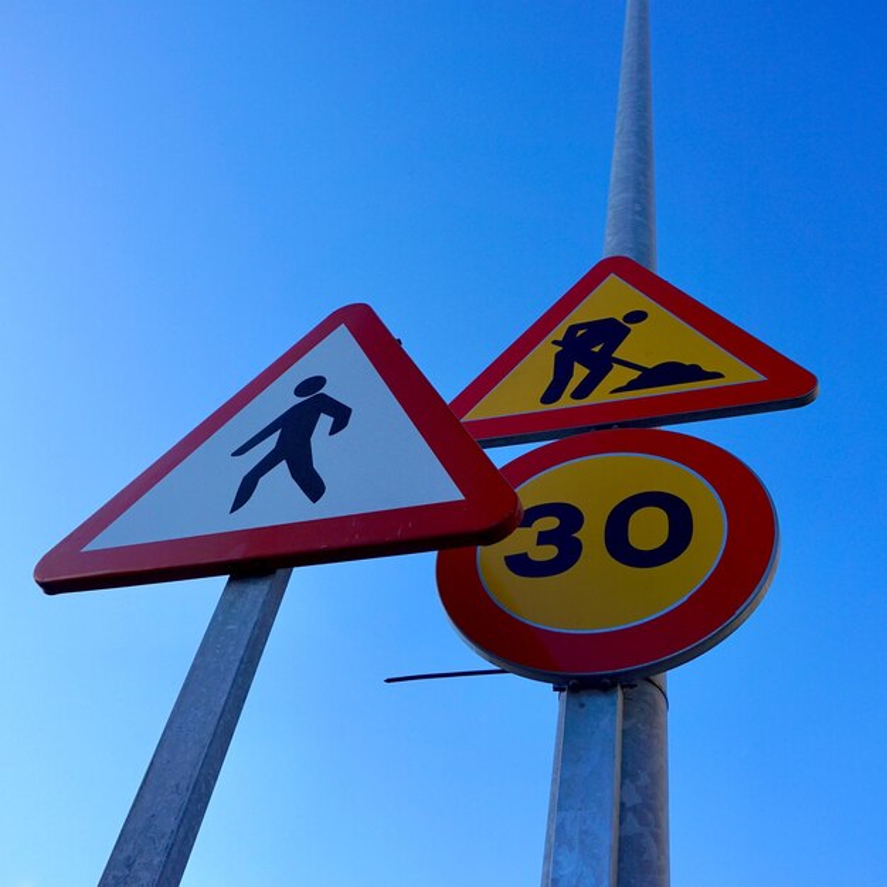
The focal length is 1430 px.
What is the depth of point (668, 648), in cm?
229.6
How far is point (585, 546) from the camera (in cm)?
251.9
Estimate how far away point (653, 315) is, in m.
3.172
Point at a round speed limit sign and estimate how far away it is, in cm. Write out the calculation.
Position in the image: (617, 557)
Opposite edges: (449, 617), (770, 500)
Apparent size = sqrt((770 - 449)^2 + (617 - 500)^2) = 342 px
Real size: about 59.0 cm
Distance = focal length * real size / apparent size = 1430 * 59.0 / 342 = 246.7 cm
